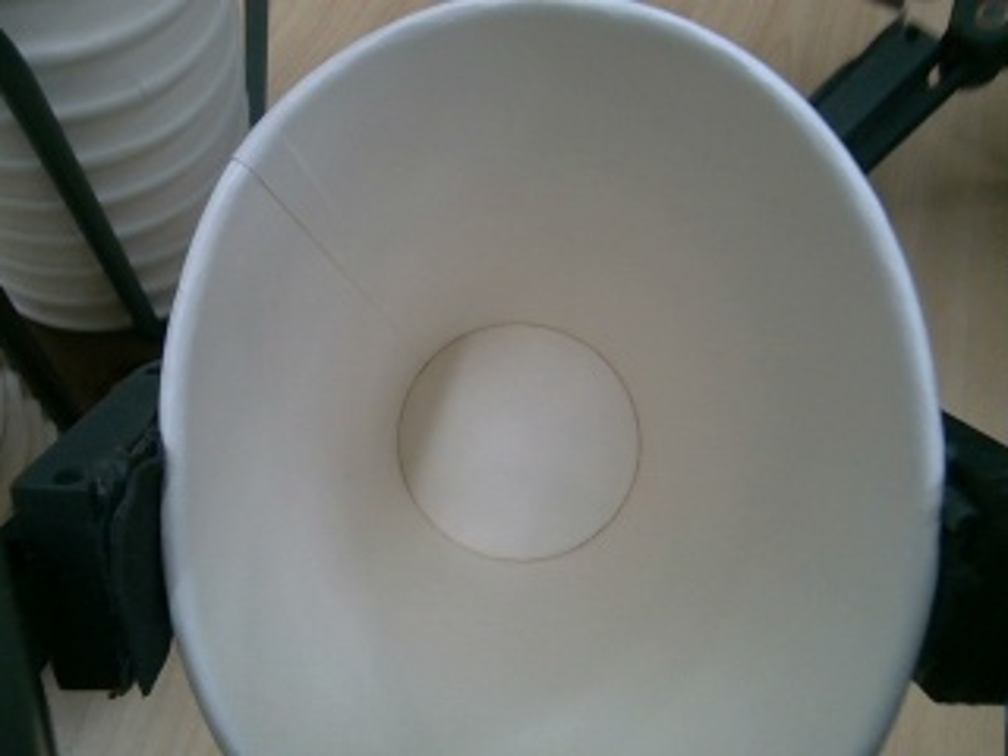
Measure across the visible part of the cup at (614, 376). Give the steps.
Real size ≈ 8.1 cm
Edge pixels: (165, 376), (927, 376)
Apparent size = 927 - 165 = 762 px
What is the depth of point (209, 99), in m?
0.16
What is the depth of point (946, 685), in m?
0.07
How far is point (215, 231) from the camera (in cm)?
7.7
